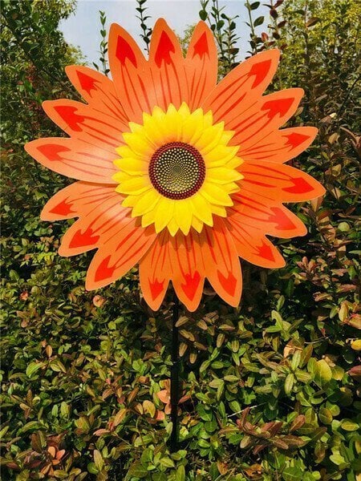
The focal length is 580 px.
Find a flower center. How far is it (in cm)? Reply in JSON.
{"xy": [176, 170], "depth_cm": 70.8}
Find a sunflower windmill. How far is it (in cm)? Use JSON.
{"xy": [176, 170], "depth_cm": 70.8}
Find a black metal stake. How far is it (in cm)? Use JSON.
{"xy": [174, 377], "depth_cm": 79.9}
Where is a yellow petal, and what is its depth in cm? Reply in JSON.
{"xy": [222, 175], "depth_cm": 69.7}
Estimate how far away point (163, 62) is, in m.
0.747
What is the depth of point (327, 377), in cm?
79.6
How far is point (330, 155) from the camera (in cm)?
89.1
